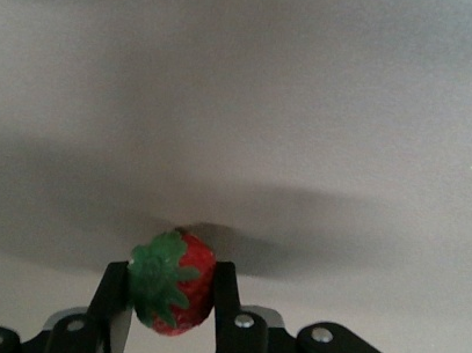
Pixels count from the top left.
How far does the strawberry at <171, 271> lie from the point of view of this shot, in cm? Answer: 14.1 centimetres
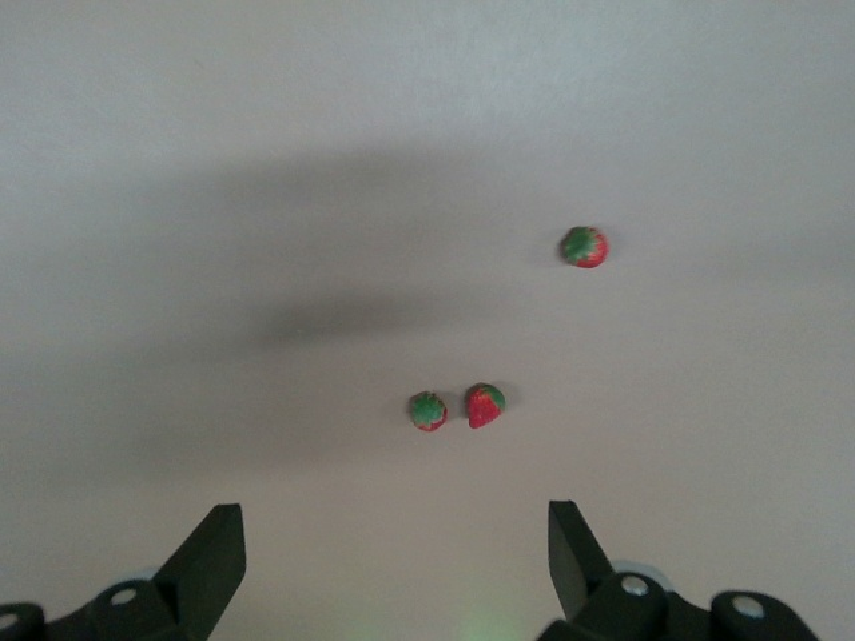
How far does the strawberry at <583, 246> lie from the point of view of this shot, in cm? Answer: 40.0 centimetres
